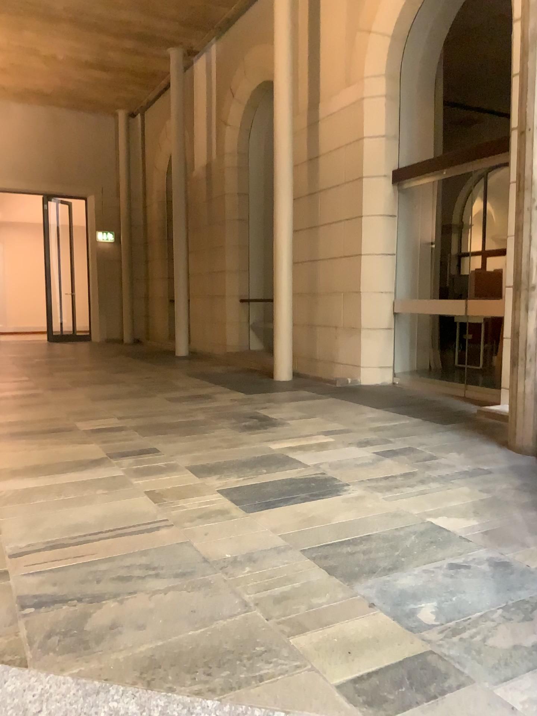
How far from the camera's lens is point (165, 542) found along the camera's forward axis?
2.15 meters

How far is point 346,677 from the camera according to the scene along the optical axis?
4.52 ft

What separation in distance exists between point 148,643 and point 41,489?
4.62 feet

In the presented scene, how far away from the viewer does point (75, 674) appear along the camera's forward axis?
1406 millimetres

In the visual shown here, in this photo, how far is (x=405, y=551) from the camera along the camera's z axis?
2076 mm

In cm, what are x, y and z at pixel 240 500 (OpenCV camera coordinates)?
(-12, 66, 261)

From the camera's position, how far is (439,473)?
298 cm

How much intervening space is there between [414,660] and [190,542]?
3.14 feet

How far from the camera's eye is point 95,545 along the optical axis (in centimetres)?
212

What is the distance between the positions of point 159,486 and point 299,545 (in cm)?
90

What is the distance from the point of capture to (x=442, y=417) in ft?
14.1

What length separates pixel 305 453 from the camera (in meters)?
3.41

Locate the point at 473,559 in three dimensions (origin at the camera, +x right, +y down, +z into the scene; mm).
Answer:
(690, 703, 2008)

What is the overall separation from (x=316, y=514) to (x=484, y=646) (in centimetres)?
100

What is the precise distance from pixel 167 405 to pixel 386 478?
2314 millimetres

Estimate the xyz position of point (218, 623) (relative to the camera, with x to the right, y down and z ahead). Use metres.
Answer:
(-0.13, 0.74, 1.62)

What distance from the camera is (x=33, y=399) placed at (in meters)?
4.90
